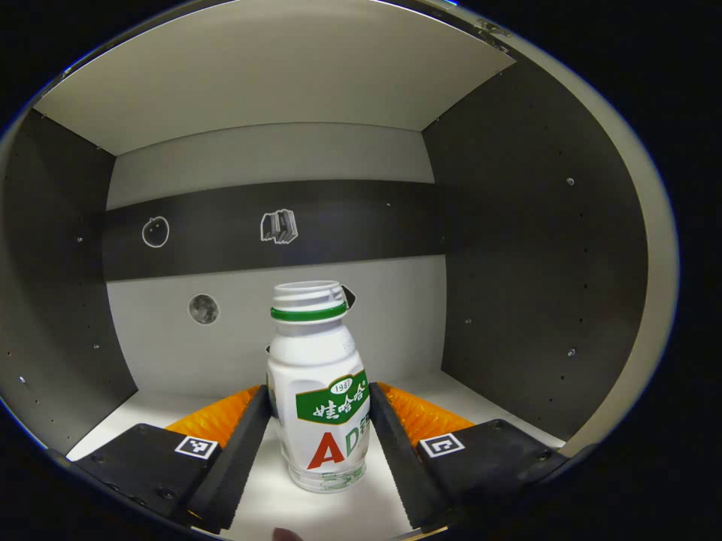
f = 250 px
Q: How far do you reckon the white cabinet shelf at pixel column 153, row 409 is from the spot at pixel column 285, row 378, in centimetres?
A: 30.3 centimetres
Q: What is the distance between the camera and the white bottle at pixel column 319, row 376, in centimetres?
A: 10.1 centimetres
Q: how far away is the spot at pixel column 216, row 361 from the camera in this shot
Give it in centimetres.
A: 24.6 centimetres
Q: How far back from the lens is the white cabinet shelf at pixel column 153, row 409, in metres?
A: 0.182 metres
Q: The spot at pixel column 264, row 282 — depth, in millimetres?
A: 265 millimetres
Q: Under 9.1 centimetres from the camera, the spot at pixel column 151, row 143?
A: no
